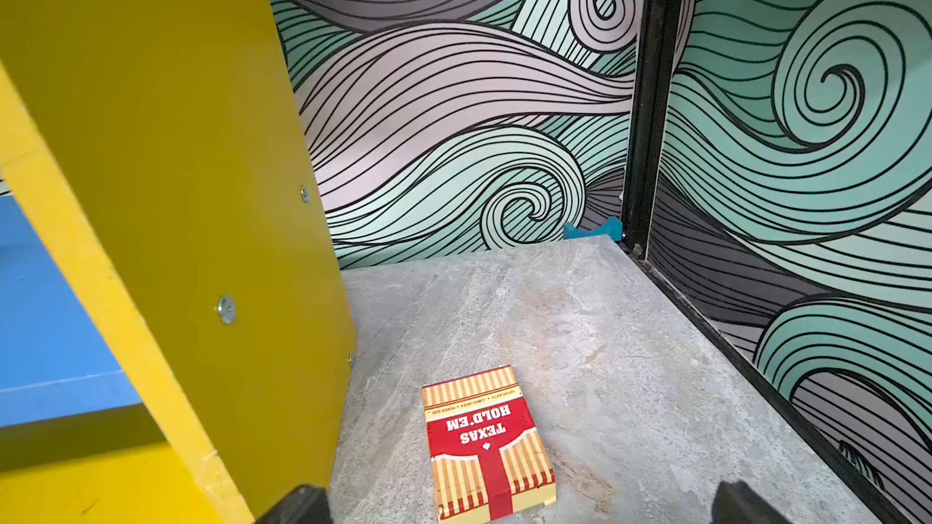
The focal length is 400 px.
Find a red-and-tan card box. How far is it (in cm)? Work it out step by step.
Pixel: (492, 472)
Opposite edges: (464, 377), (499, 517)
Span in pixels = sqrt((499 - 464)^2 + (517 - 377)^2) = 144 px
True span: about 8.7 cm
Distance from the camera = focal length * true span / span in pixels = 400 * 8.7 / 144 = 24.2 cm
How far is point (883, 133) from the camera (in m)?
0.254
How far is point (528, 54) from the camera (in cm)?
44.1
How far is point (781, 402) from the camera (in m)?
0.285
